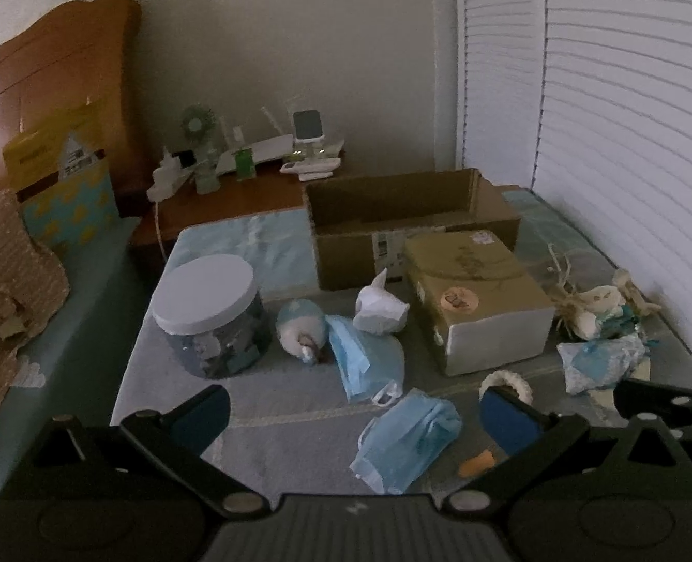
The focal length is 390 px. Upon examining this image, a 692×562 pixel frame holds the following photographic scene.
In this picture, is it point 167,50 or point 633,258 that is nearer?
point 633,258

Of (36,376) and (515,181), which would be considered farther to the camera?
(515,181)

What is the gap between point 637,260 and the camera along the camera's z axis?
14.57 inches

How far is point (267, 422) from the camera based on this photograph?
28.2 centimetres

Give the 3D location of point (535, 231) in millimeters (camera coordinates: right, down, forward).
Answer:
(247, -67, 462)

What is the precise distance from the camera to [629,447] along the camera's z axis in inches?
2.45

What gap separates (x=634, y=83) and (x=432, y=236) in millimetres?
317

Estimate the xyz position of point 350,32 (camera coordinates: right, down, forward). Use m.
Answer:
(0.006, -0.652, 0.863)

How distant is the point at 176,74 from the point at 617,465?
112.1cm

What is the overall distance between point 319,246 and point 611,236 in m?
0.375

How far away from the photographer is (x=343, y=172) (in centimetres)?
85.7

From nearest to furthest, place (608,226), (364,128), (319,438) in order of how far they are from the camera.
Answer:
1. (319,438)
2. (608,226)
3. (364,128)

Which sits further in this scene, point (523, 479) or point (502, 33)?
point (502, 33)

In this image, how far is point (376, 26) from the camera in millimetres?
857

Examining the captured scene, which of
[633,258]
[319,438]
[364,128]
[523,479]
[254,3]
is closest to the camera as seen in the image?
[523,479]

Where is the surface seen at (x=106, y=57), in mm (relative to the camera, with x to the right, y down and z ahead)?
(-576, -541, 678)

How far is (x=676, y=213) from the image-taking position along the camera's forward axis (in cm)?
29.3

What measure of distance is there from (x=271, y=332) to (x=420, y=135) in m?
0.875

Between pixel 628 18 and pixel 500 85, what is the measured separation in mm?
447

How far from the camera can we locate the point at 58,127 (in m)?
0.599

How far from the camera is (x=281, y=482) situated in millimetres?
239

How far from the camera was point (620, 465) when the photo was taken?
0.057m

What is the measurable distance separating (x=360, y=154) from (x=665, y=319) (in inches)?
35.33
